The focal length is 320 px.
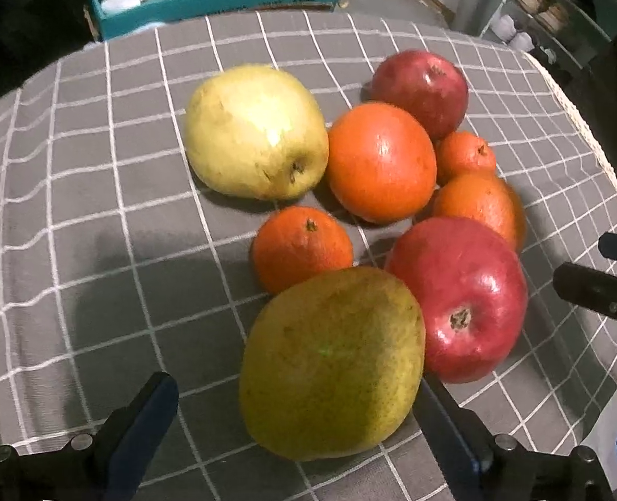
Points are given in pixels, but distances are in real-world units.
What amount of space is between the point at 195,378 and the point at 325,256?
0.254ft

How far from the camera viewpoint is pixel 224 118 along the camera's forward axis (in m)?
0.121

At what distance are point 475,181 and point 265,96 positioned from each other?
0.383 ft

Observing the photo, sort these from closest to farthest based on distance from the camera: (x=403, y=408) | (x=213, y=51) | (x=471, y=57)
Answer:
(x=403, y=408)
(x=213, y=51)
(x=471, y=57)

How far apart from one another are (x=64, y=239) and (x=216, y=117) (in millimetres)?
95

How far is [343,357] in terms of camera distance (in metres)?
0.082

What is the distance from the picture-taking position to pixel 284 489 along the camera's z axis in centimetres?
11.4

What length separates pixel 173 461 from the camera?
0.106 metres

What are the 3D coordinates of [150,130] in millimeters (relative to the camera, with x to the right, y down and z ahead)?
(-94, -76, 168)

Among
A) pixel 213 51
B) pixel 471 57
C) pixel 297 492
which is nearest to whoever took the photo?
pixel 297 492

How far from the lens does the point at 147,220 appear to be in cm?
14.7

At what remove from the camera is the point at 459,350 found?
0.357 feet

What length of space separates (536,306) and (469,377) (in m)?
0.121

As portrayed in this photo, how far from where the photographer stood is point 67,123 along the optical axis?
14.8 cm

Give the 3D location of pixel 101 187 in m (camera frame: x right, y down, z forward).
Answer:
(-0.109, -0.037, 0.144)

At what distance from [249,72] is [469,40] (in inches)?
12.04

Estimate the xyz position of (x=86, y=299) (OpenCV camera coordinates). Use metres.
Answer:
(-0.101, 0.020, 0.120)

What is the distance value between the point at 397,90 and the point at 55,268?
0.217m

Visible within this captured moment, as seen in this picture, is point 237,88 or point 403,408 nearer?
point 403,408

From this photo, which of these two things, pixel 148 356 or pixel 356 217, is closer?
pixel 148 356

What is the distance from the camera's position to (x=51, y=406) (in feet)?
0.306

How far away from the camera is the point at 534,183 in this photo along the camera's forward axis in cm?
24.3

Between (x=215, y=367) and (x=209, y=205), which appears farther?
(x=209, y=205)
